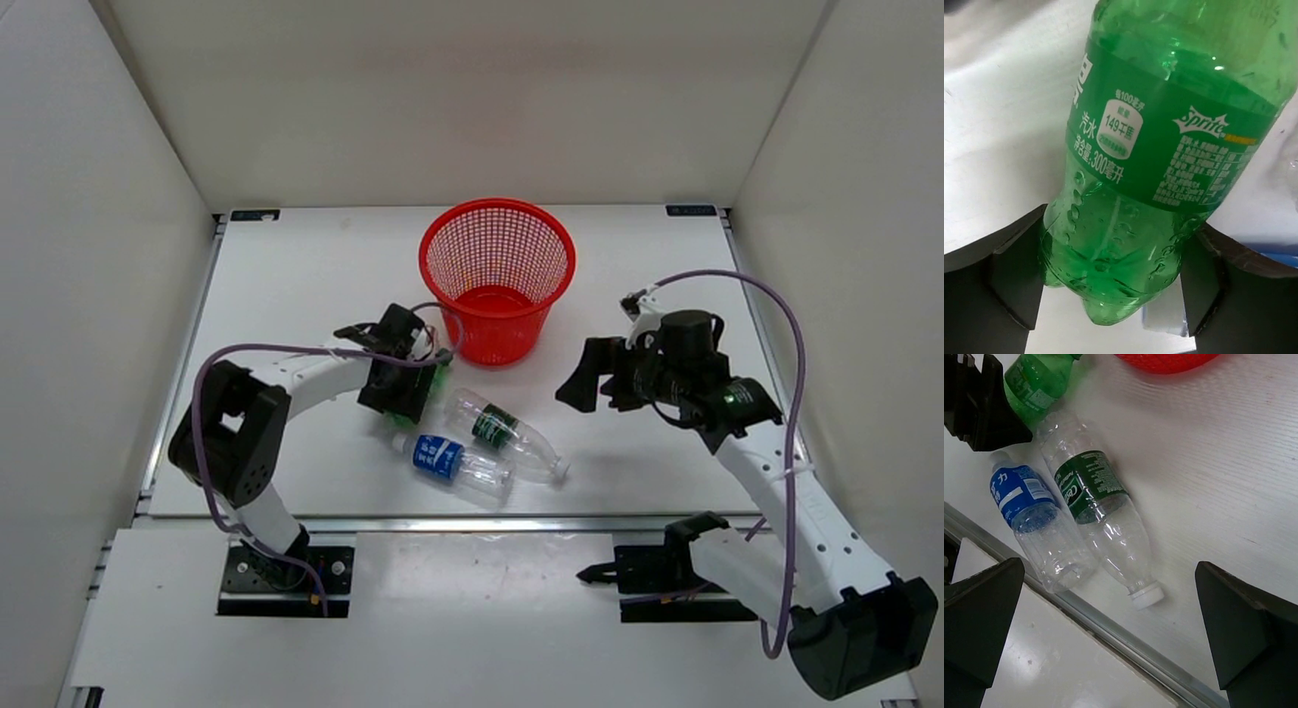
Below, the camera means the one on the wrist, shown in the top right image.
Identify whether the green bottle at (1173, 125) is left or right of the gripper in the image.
Right!

